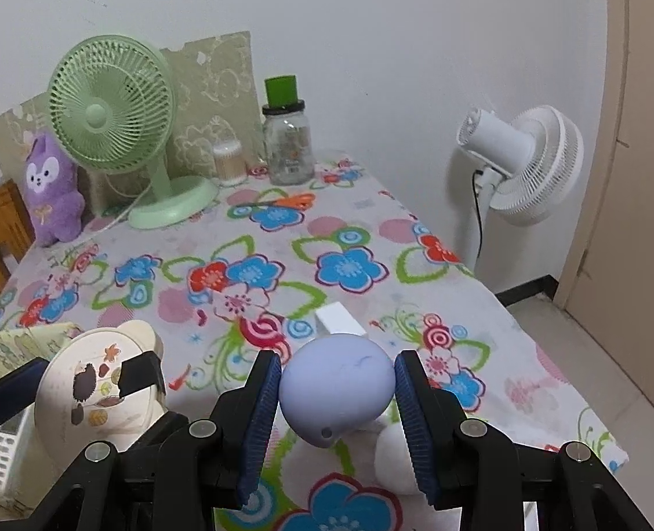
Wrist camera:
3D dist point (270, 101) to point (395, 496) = 54.9 cm.
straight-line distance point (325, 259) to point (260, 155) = 38.0 cm.
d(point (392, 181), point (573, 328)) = 97.5 cm.
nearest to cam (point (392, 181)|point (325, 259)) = Point (325, 259).
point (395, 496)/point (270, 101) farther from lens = Point (270, 101).
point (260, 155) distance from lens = 69.8 cm.
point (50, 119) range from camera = 38.4 cm.
